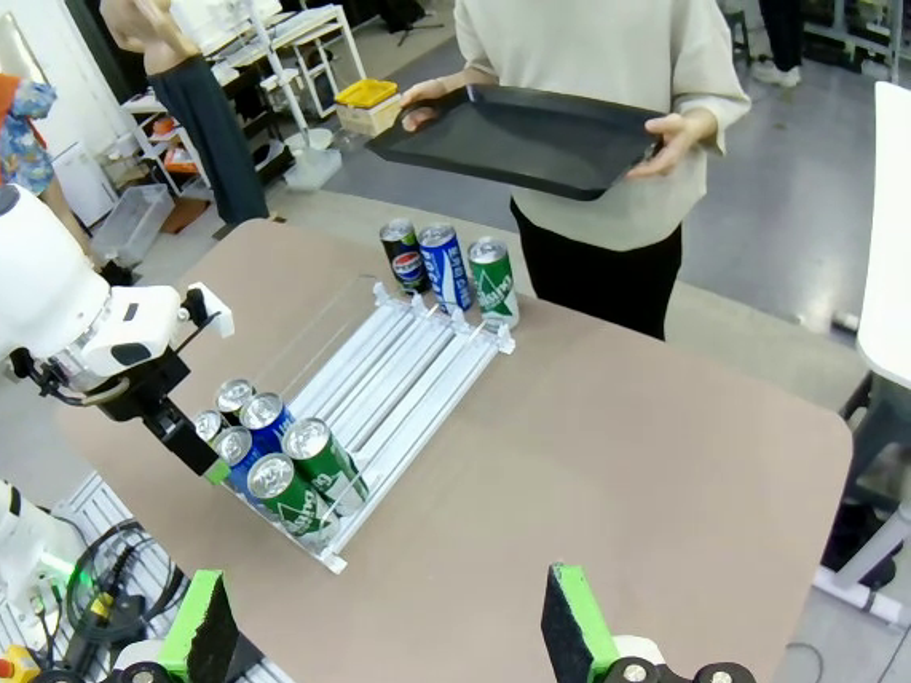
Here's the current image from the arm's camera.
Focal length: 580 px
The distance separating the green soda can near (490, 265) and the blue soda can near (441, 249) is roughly 83 millimeters.
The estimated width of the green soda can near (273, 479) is 45 millimeters.
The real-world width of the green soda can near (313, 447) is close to 47 millimeters.
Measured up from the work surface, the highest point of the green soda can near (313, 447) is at 145 millimeters.
